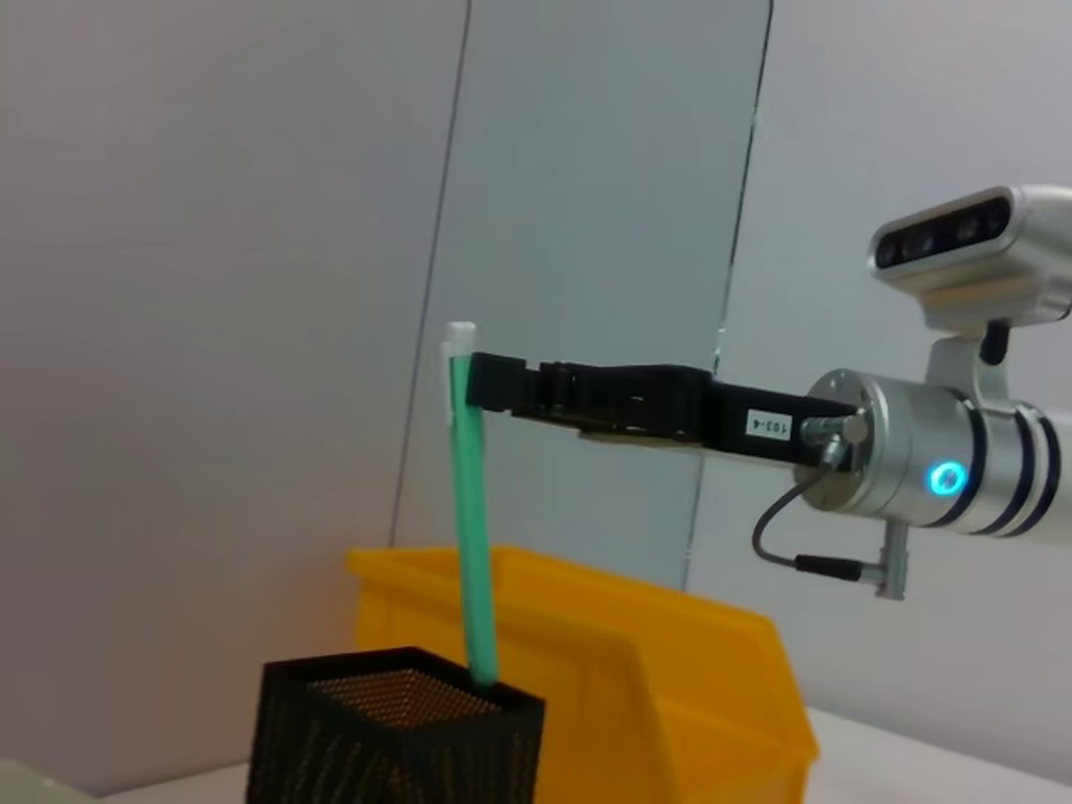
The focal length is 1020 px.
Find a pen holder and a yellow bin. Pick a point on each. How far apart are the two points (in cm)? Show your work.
Pen holder: pixel (392, 727), depth ≈ 31.0 cm
Yellow bin: pixel (667, 687), depth ≈ 56.7 cm
Offset in the image plane ≈ 13.3 cm
Depth offset = 56.7 - 31.0 = 25.7 cm
Distance = √(offset in the image plane² + depth offset²) = √(13.3² + 25.7²) = 28.9 cm
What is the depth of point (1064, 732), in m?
0.782
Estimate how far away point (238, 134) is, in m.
0.502
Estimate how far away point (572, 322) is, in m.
0.752
